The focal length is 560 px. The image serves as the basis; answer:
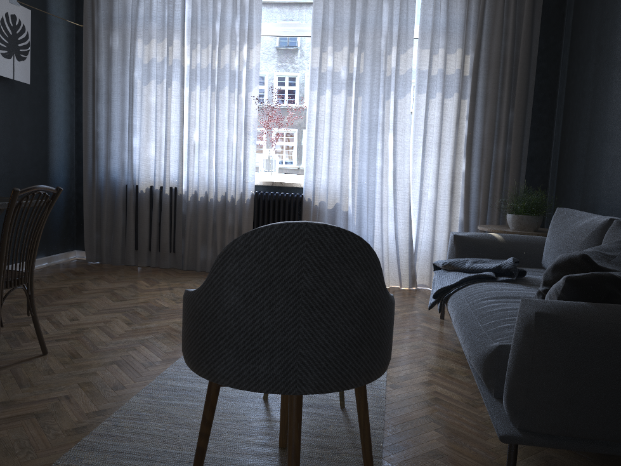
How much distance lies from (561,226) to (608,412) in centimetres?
177

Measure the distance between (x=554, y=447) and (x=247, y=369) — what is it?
0.89m

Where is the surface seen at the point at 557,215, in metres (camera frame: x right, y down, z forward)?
(1.44, -0.10, 3.28)

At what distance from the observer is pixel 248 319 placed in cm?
143

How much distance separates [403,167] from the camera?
467 cm

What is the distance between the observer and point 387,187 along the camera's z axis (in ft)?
15.4

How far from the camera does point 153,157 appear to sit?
200 inches

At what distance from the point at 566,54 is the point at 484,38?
665 millimetres

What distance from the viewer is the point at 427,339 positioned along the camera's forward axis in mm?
3271

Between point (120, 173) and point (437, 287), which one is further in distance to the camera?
point (120, 173)

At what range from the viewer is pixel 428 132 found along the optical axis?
15.1ft

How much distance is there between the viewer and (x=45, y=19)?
480cm

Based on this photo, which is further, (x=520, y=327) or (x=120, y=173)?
(x=120, y=173)

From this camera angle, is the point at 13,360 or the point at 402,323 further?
the point at 402,323

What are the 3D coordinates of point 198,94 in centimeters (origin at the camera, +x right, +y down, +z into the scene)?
(-97, -120, 493)

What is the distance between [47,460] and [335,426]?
0.97 meters

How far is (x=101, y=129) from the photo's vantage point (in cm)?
513

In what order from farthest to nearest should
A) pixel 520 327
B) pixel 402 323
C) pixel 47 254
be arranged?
pixel 47 254, pixel 402 323, pixel 520 327

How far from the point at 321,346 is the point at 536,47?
3.94m

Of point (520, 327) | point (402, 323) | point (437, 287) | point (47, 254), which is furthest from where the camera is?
point (47, 254)

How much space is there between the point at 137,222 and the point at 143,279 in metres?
0.77

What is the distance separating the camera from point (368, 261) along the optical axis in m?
1.46

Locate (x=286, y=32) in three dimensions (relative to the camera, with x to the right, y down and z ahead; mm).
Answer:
(-218, -1817, 5117)
